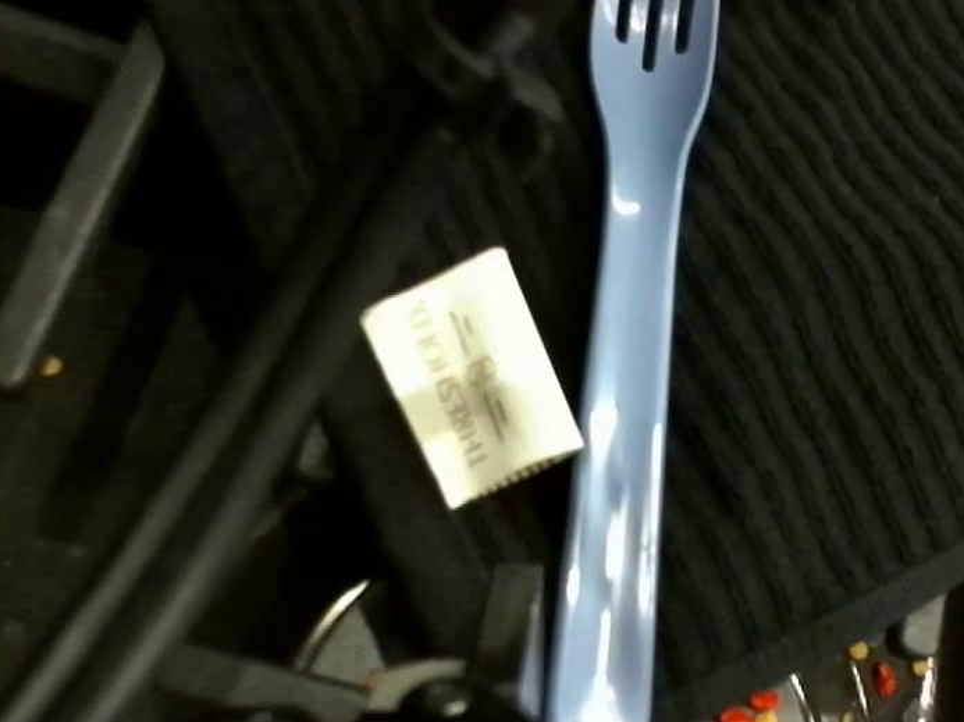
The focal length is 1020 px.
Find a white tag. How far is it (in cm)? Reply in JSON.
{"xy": [450, 331], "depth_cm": 18.7}
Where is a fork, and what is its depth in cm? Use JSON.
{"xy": [605, 607], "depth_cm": 17.8}
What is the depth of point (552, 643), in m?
0.18
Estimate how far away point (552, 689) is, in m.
0.17
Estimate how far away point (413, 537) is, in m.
0.18
